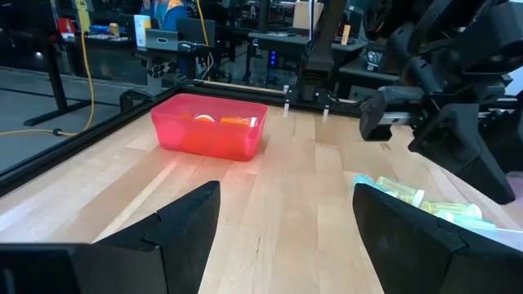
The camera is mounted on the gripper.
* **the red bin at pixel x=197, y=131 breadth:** 7 inches
